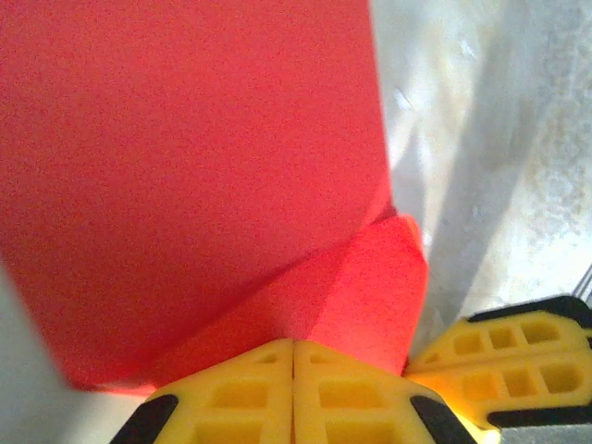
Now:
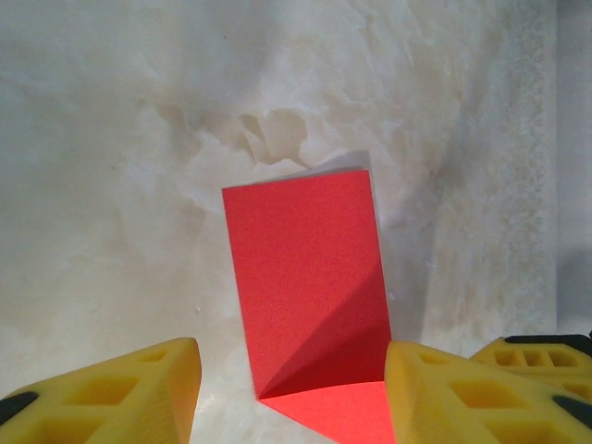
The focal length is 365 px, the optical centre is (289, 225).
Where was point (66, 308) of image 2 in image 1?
out of view
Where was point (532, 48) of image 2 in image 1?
out of view
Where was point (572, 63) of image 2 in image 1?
out of view
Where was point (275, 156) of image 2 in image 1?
out of view
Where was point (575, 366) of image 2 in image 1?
moved
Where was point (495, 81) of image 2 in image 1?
out of view
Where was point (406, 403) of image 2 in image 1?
on the gripper
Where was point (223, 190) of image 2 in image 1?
out of view
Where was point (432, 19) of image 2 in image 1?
out of view
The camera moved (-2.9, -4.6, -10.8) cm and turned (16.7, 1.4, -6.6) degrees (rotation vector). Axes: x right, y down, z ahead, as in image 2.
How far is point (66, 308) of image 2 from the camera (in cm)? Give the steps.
In image 1: out of view, so can't triangulate
Depth ≈ 10.9 cm
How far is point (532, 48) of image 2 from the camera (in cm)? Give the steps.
In image 1: out of view, so can't triangulate
Depth ≈ 48.2 cm
